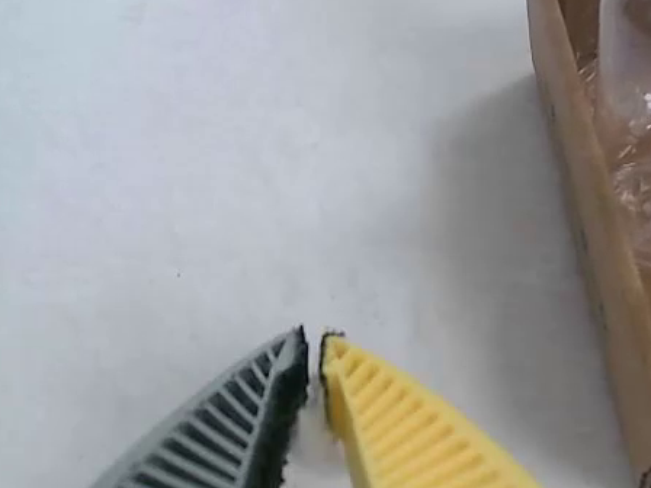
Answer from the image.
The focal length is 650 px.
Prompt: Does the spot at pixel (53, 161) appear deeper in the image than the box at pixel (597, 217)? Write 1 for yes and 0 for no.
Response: 1

